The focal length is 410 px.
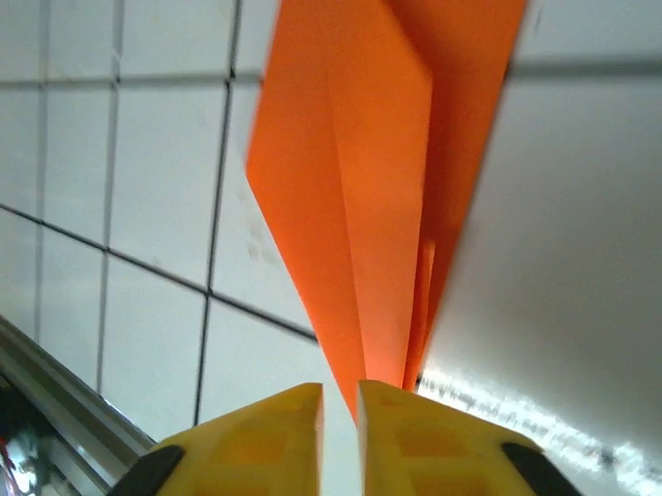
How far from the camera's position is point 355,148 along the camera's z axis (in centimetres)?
14.4

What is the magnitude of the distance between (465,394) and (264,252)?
0.096 m

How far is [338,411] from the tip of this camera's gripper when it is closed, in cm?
7.0

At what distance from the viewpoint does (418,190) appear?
13.2cm

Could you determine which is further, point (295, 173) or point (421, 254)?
point (295, 173)

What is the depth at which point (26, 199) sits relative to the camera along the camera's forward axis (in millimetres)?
319

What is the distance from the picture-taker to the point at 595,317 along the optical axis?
0.354 feet

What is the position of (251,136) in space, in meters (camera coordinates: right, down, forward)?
(-0.034, -0.050, 0.176)

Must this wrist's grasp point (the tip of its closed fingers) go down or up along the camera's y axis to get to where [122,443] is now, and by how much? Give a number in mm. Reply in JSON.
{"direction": "down", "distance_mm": 86}

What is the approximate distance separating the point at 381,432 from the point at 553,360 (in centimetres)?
7.2

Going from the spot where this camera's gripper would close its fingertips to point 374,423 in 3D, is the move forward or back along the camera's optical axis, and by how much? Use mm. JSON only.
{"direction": "back", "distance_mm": 23}

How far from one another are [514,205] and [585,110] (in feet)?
0.098

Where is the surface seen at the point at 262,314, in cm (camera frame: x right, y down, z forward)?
(-3.0, 2.7, 17.8)

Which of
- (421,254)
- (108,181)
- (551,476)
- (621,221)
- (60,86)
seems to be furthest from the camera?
(60,86)

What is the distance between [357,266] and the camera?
14.7cm

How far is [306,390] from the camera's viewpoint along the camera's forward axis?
8.4 centimetres

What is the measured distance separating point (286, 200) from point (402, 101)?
0.198 ft

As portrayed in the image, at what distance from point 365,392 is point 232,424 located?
27 millimetres

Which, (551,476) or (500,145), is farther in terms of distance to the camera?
(500,145)

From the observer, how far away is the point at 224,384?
0.195 meters

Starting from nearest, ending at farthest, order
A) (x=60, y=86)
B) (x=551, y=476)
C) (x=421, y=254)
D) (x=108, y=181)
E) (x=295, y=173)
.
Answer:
(x=551, y=476) < (x=421, y=254) < (x=295, y=173) < (x=108, y=181) < (x=60, y=86)

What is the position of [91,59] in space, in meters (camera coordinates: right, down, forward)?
(-0.148, -0.119, 0.250)

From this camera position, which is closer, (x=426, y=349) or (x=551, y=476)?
(x=551, y=476)

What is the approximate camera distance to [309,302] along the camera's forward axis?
0.162m

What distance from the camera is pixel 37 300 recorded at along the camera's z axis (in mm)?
318

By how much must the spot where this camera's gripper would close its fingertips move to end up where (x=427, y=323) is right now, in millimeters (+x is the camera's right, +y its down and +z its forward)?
(30, -11, 41)

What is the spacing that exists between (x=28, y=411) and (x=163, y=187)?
25.5 cm
